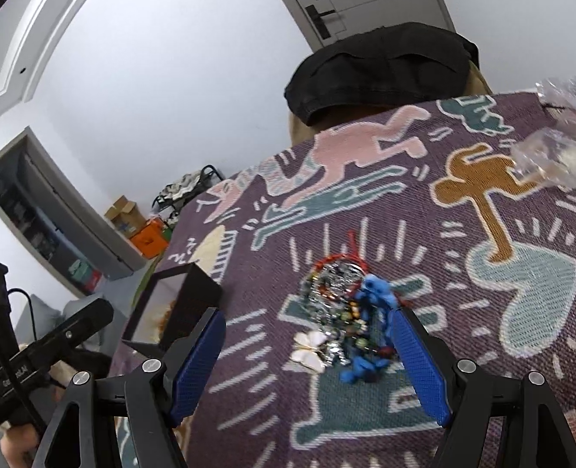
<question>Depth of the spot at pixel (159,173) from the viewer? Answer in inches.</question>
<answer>Depth: 80.0 in.</answer>
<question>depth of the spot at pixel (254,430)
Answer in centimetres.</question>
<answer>Estimated at 18.4 cm.</answer>
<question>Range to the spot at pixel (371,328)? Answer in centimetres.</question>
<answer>About 20.4 cm from the camera.</answer>
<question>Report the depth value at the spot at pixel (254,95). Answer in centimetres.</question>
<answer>Around 155.1 cm.</answer>
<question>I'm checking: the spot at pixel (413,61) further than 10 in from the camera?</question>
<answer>Yes.</answer>
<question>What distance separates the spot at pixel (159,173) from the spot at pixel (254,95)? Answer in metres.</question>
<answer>Close to 1.056 m.</answer>
